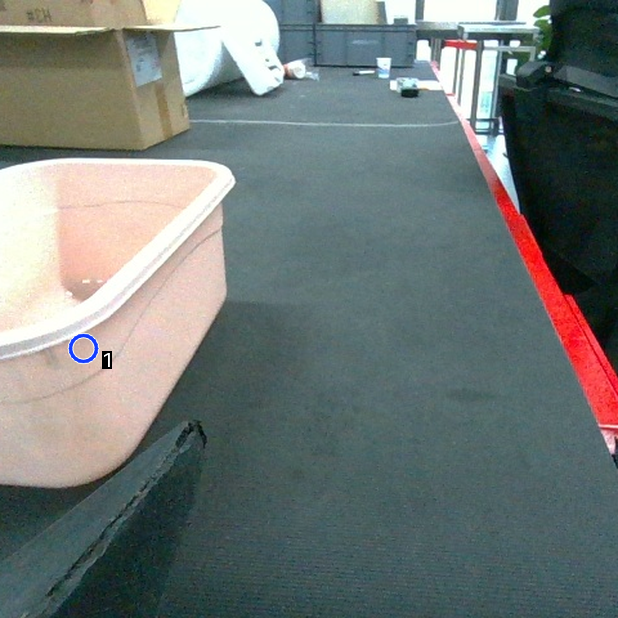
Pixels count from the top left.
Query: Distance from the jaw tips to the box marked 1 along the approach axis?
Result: About 16.1 cm, forward only.
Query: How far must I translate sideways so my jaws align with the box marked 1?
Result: It comes to 16.6 cm left.
